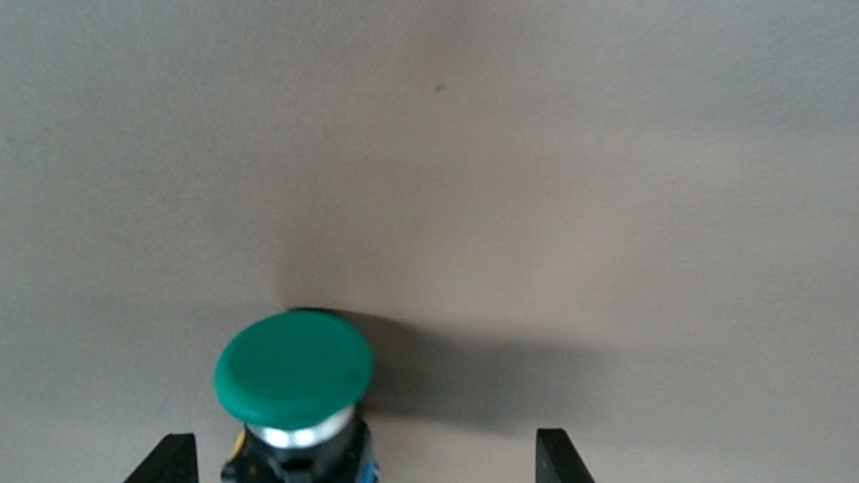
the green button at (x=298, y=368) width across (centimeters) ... 3.7
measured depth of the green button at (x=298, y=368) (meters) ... 0.141
